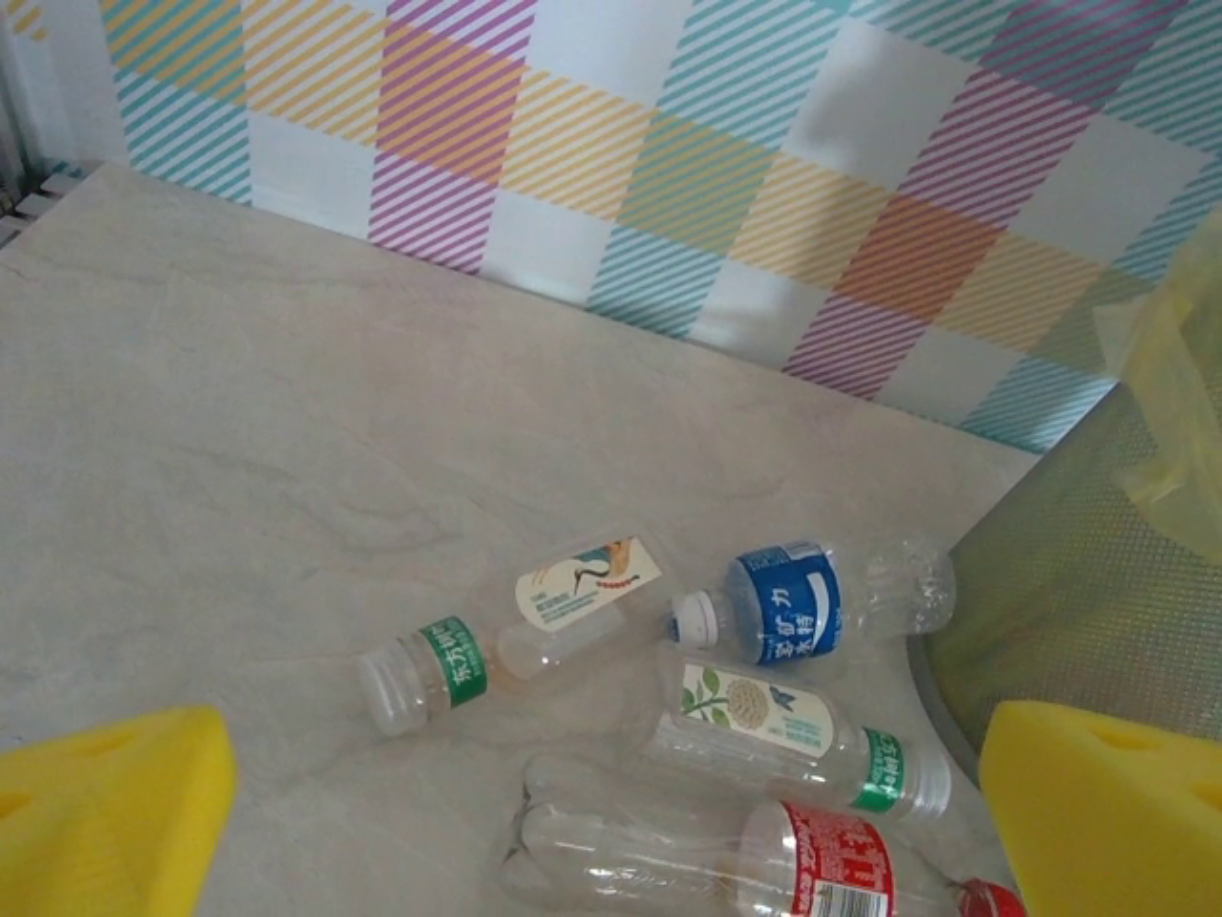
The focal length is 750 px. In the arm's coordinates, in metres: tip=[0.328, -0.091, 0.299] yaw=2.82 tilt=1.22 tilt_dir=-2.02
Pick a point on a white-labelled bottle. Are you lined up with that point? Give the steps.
White-labelled bottle: at (587, 602)
Spot straight below the gripper: below the picture
Gap right in the picture ~ 0.063 m
Gap up in the picture ~ 0.158 m
Picture right, in the arm's axes = (cos(yaw), sin(yaw)) = (cos(2.82), sin(2.82)) = (-0.949, 0.316)
Picture up, in the arm's axes = (-sin(yaw), cos(yaw)) = (-0.316, -0.949)
Move = gap right * picture right + gap up * picture up = 0.063 * (-0.949, 0.316) + 0.158 * (-0.316, -0.949) = (-0.110, -0.130) m
Goal = tip + move = (0.328, -0.091) + (-0.110, -0.130) = (0.218, -0.221) m
Length of the move = sqrt((-0.110)**2 + (-0.130)**2) = 0.170 m
Lined up (within 0.02 m)? 0.170 >= 0.02, so no
